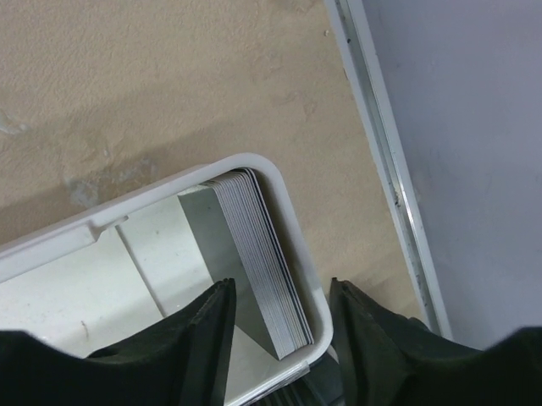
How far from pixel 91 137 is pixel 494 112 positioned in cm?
21.0

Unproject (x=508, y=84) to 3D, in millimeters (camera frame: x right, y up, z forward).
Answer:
(123, 62, 184)

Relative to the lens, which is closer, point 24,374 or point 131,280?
point 24,374

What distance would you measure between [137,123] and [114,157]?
20mm

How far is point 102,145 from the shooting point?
0.581 feet

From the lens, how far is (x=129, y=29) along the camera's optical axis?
0.173 metres

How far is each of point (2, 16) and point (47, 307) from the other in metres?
0.129

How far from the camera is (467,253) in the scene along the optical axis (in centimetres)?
26.6

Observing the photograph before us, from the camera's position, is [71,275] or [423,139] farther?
[423,139]

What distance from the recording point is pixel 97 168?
0.178 metres

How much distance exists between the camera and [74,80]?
0.555 feet

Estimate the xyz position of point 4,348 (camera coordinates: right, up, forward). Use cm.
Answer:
(-2.4, -1.3, 3.4)

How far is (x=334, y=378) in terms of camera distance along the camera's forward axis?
18.9 cm

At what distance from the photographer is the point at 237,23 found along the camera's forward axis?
18.9 centimetres

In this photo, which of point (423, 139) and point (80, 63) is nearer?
point (80, 63)

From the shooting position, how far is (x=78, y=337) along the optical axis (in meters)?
0.184

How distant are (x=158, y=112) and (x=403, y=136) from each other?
0.582 ft

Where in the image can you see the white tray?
[8, 254]
